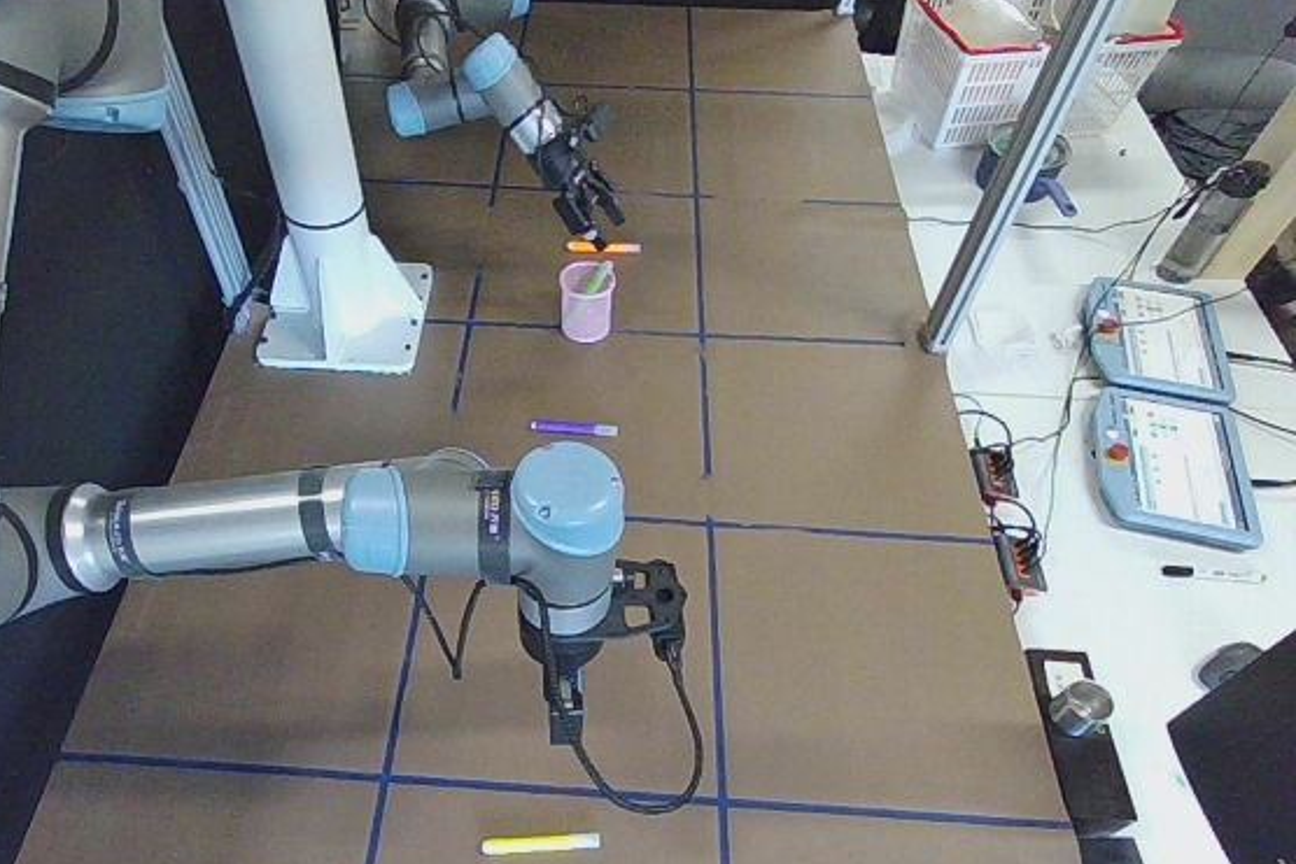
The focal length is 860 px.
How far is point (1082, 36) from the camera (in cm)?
102.3
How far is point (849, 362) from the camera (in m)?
1.432
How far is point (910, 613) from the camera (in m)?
1.153
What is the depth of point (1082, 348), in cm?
158.3
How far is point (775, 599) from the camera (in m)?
1.167
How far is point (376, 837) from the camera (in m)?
0.984
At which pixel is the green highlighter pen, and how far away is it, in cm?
(602, 273), 142.1 cm
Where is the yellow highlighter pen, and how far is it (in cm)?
(516, 841), 97.1 cm
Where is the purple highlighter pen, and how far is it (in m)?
(597, 429), 1.339 m
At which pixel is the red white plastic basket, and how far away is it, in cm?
(975, 68), 180.4 cm
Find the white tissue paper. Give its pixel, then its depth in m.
(989, 324), 1.623 m
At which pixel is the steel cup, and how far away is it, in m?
(1078, 706), 1.082 m
